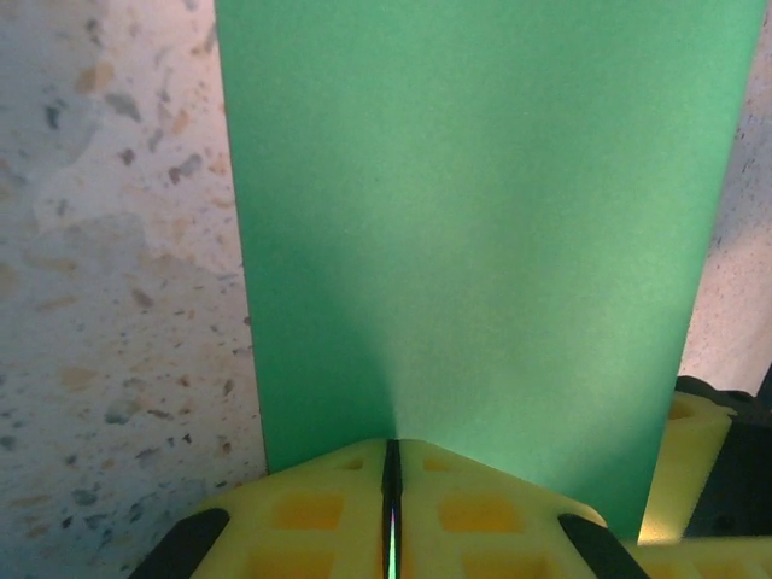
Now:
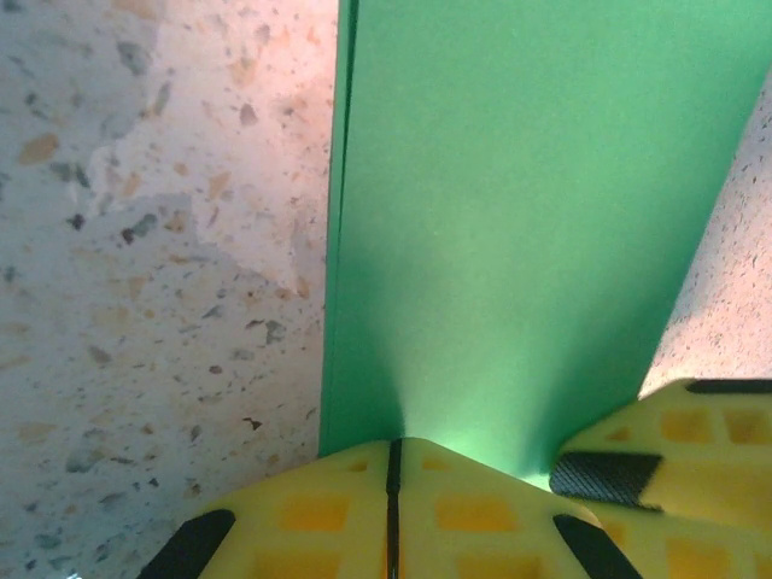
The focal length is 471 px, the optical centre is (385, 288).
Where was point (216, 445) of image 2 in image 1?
[247, 402]
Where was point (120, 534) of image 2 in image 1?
[153, 493]
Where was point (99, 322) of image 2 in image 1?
[143, 264]
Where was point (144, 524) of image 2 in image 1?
[176, 483]
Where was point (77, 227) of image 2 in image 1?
[127, 162]
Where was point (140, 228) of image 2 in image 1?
[186, 168]
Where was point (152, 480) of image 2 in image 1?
[186, 436]
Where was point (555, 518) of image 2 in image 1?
on the gripper
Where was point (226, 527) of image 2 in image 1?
on the gripper
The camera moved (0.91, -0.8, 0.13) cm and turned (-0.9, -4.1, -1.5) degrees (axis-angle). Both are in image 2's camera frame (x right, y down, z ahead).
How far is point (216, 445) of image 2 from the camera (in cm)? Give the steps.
Match in image 1: (247, 402)
Lens distortion: small
Corrected for the turn = (247, 402) rotated by (0.9, 4.1, 1.5) degrees = (281, 389)
Disparity in x = 281 - 216 = 65 px
Pixels from centre = 281 - 385 = -104 px
Depth = (focal length * move right - pixels from centre * move ahead) / disparity = (471 * 0.91 - (-104) * 0.13) / 65 = (428.61 - (-13.52)) / 65 = 442.13 / 65 = 6.8 cm
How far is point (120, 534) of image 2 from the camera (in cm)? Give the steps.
Match in image 1: (153, 493)
Lens distortion: small
Corrected for the turn = (153, 493) rotated by (0.9, 4.1, 1.5) degrees = (190, 472)
Disparity in x = 190 - 120 = 70 px
Pixels from centre = 190 - 385 = -195 px
Depth = (focal length * move right - pixels from centre * move ahead) / disparity = (471 * 0.91 - (-195) * 0.13) / 70 = (428.61 - (-25.35)) / 70 = 453.96 / 70 = 6.5 cm
